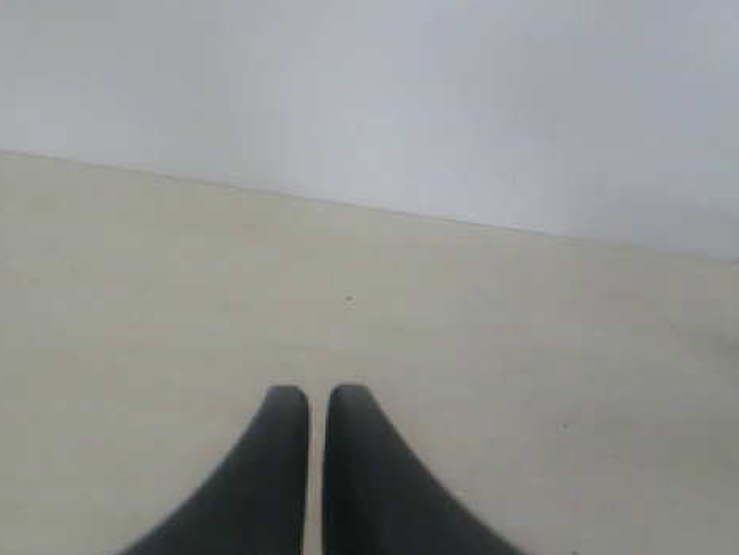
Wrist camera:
real distance point <272, 263> to point <522, 286> = 0.199 m.
point <522, 286> depth value = 0.621 m.
point <389, 511> camera distance = 0.080 m.
3D distance between point <673, 384> and point <694, 3> = 0.295 m.
point <106, 352> to point <389, 511> straight line = 0.409 m.
closest between point <106, 352> and point <673, 384> = Point <106, 352>.
point <272, 263> observed depth = 0.588 m.
point <694, 3> distance to camera = 0.608 m.
